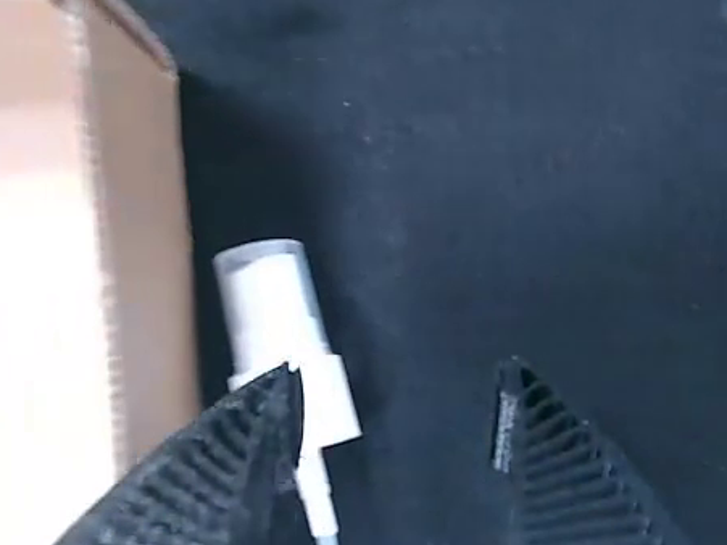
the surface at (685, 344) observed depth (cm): 15
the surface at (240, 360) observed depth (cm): 15
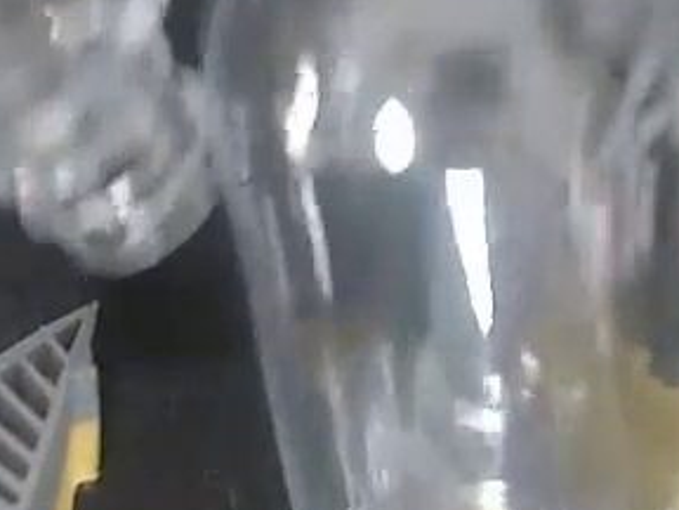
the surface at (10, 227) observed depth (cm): 12
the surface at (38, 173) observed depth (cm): 12
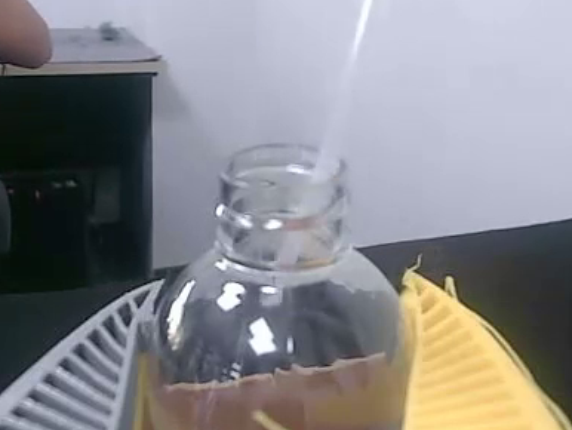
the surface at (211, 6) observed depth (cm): 177
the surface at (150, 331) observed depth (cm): 11
